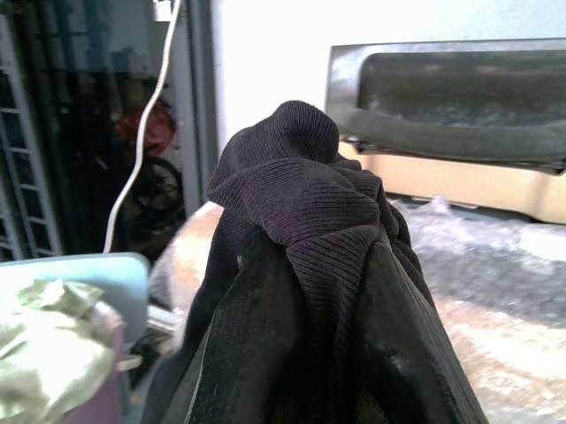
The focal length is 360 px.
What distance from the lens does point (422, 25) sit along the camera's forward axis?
0.61 meters

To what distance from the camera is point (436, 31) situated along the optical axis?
1.967 feet

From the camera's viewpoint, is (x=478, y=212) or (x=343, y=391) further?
(x=478, y=212)

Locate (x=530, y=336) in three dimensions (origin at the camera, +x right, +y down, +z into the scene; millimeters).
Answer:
(148, 77, 213)

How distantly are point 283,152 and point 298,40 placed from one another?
726mm

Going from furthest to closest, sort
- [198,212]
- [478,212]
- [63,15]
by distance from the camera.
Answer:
[63,15] → [478,212] → [198,212]

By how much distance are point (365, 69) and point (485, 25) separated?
21.3 centimetres

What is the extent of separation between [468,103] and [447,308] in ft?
1.17

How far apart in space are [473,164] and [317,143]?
18.06 inches

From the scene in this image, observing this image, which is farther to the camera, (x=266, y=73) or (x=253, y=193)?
(x=266, y=73)

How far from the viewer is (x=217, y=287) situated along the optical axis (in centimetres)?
10.8

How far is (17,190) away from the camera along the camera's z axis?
129.8 cm

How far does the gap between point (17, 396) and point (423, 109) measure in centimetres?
60.0

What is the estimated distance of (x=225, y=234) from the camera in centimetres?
9.6

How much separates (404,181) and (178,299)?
0.36m

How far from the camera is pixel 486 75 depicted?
1.539 ft

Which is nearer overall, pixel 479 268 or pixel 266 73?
pixel 479 268

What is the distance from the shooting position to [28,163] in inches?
48.63

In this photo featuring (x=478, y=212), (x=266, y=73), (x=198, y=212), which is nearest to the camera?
(x=198, y=212)

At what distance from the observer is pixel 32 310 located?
52.1cm

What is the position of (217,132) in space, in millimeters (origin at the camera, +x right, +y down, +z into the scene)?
(-160, -184, 882)

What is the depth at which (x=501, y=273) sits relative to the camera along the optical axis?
0.23 meters

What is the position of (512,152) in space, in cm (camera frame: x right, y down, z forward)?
(29.7, -7.2, 46.2)
